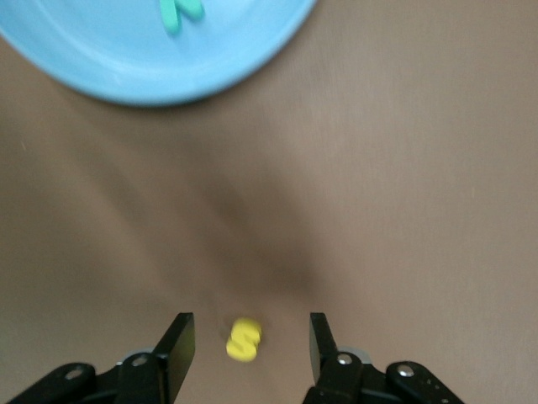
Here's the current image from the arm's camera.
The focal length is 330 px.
Camera distance of the blue plate located at x=111, y=50?
(A) 0.118 m
(B) 0.181 m
Answer: (B)
Right or left: which way to slide the gripper toward the blue plate located at x=111, y=50?
(A) right
(B) left
Answer: (B)
wrist camera vertical offset from the tool axis to the blue plate located at x=111, y=50
(A) up: 0.147 m
(B) down: 0.147 m
Answer: (A)
